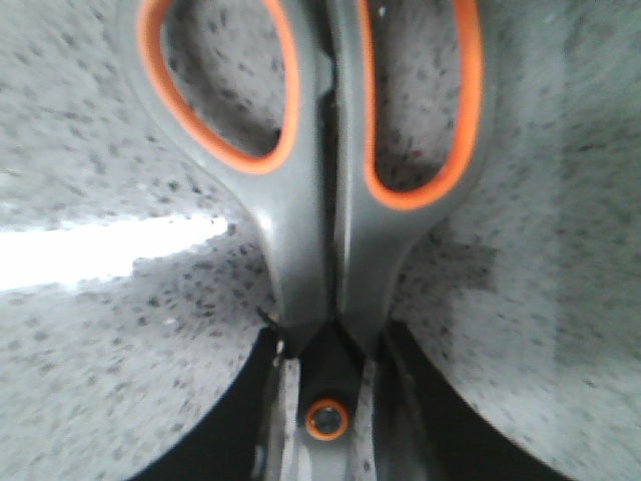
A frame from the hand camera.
**Question:** Please tell me the depth of the surface at 578,341 as seen from the camera. Measure in centimetres. Answer in JSON.
**Answer:** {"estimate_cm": 14.0}

**Question:** Need the farther of the surface at 124,60 and the surface at 9,438 from the camera. Answer in JSON.
**Answer:** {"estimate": "surface at 9,438"}

**Question:** In this picture, how far from the camera is the surface at 164,228, in centimetres? Answer in JSON.
**Answer:** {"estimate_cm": 12.8}

